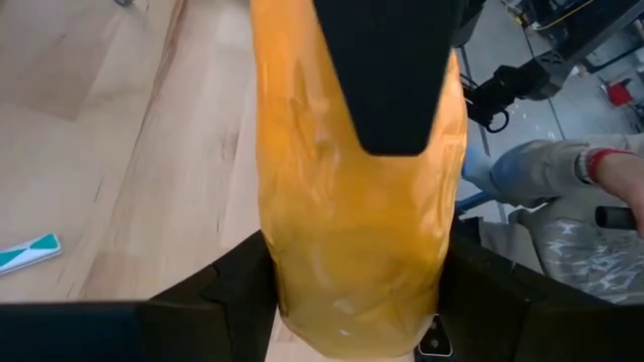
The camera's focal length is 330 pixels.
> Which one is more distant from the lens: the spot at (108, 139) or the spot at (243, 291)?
the spot at (108, 139)
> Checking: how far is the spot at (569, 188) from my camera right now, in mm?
601mm
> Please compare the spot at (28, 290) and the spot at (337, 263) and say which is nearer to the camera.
the spot at (337, 263)
